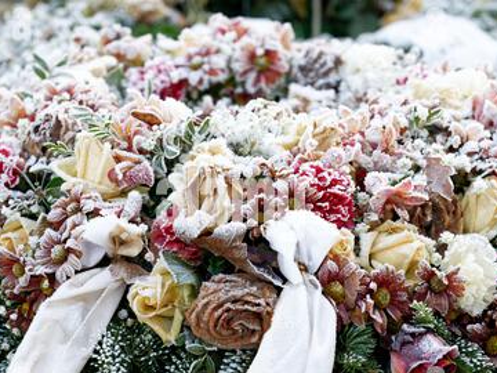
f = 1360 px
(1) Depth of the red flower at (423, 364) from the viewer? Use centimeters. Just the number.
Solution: 105.6
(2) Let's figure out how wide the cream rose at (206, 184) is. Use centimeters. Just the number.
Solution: 5.9
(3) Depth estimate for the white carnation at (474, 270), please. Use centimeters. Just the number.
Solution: 110.0
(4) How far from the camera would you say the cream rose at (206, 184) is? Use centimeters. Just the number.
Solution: 109.9
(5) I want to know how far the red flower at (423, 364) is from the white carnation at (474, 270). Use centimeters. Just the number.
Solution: 9.6
